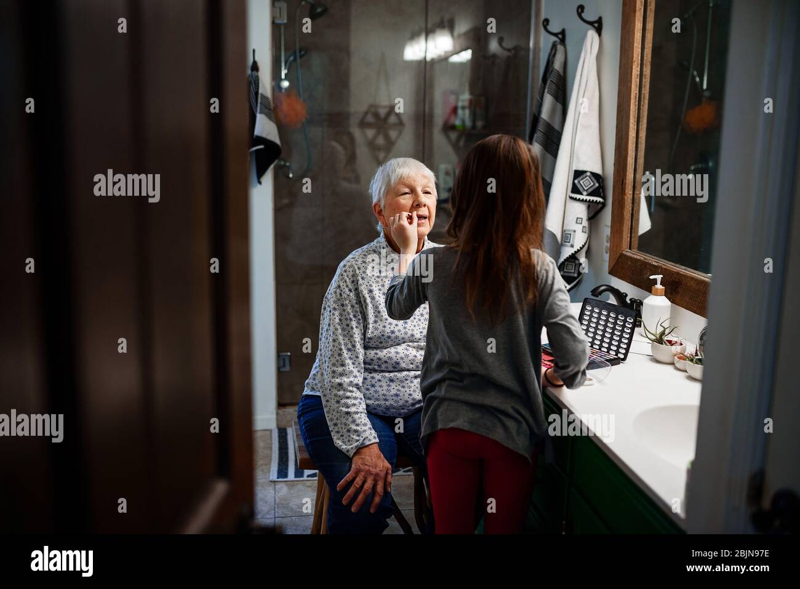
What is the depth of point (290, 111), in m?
2.719
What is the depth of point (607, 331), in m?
1.648
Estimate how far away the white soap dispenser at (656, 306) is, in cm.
170.8
